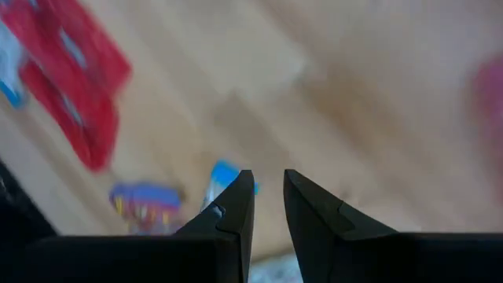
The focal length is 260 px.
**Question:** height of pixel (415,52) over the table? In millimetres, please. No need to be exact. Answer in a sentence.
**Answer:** Its height is 0 millimeters.

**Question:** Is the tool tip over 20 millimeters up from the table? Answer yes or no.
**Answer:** Yes

